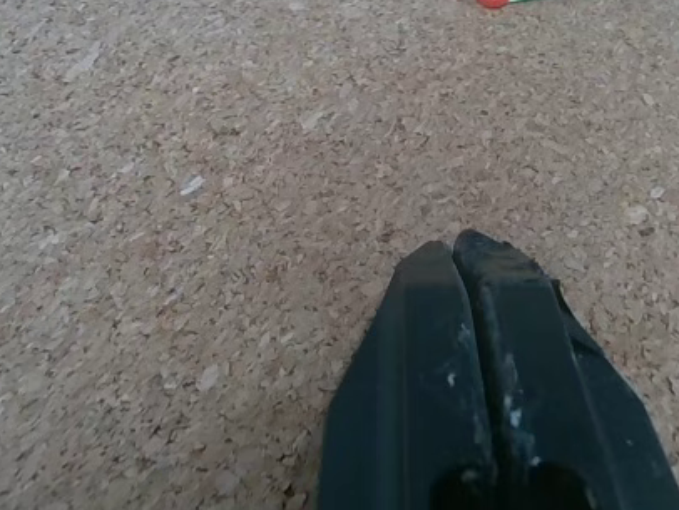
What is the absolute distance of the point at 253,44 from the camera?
13.5 centimetres

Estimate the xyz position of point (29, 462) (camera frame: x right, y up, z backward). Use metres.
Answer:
(-0.040, -0.027, -0.091)

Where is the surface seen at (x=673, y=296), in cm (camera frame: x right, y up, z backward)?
(5.2, -0.7, -10.0)

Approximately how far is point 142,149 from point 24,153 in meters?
0.021

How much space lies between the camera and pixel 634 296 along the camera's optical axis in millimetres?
100

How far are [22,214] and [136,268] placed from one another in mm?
23

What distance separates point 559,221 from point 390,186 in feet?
0.096

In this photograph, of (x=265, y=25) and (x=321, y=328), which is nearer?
(x=321, y=328)

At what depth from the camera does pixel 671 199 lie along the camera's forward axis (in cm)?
11.0

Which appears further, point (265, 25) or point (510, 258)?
point (265, 25)

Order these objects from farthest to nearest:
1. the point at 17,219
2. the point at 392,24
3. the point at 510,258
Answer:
the point at 392,24, the point at 17,219, the point at 510,258

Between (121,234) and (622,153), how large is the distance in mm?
89

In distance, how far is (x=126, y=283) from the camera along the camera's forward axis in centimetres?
10.5

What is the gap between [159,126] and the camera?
12.3cm

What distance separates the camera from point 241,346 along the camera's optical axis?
9.9 centimetres

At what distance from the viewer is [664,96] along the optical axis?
0.409 feet

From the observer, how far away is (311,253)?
4.20 inches

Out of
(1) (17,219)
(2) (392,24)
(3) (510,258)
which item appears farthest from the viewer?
(2) (392,24)

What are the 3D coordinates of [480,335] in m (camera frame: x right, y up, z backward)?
(0.015, -0.009, -0.071)

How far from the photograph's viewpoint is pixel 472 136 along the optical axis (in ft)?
0.392

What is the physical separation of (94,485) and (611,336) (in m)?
0.074

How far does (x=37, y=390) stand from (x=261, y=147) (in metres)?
0.052

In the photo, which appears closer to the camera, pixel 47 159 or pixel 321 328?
pixel 321 328
